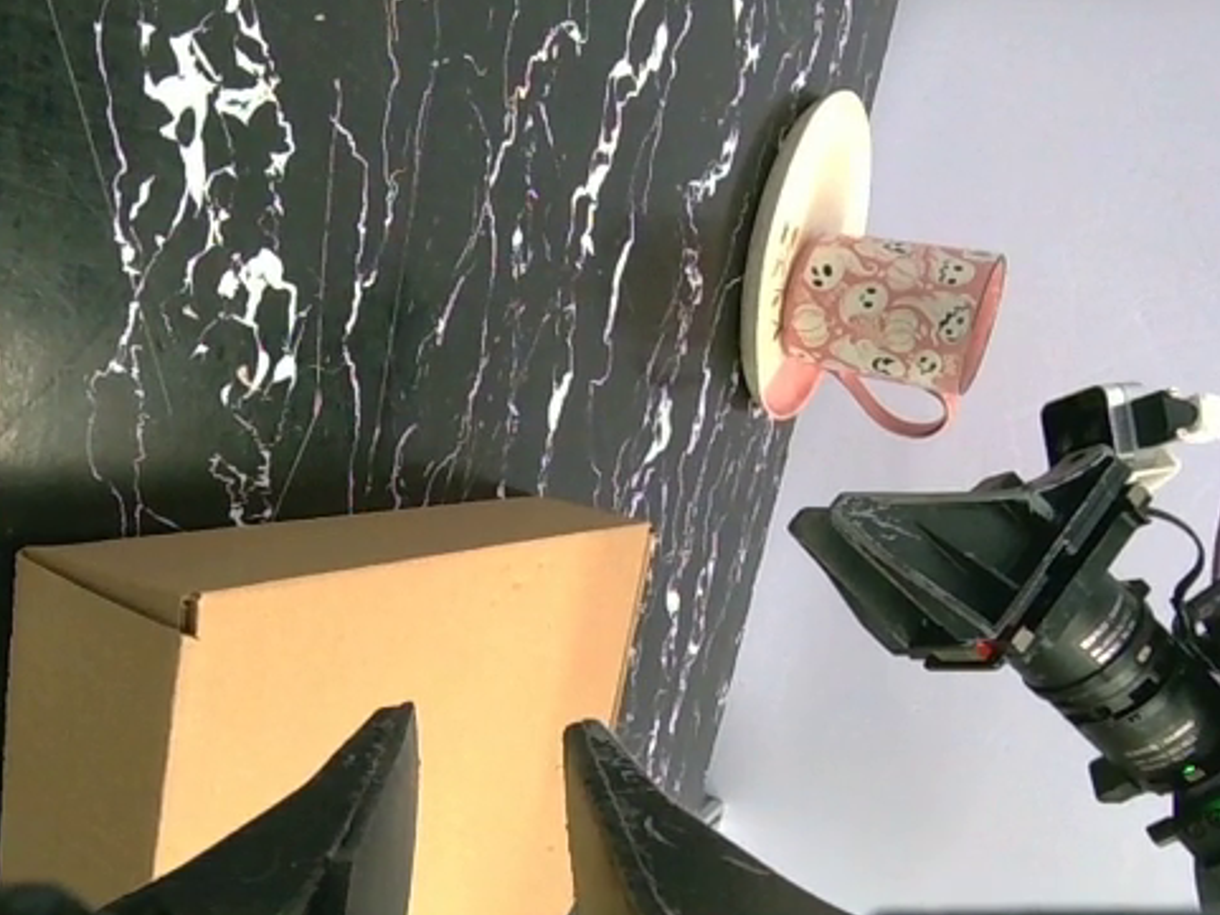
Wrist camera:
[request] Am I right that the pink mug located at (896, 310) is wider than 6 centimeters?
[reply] Yes
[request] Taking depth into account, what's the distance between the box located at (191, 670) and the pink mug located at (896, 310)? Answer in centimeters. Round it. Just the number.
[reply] 53
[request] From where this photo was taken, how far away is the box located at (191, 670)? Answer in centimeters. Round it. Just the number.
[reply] 22
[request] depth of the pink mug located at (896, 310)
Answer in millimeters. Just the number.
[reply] 603
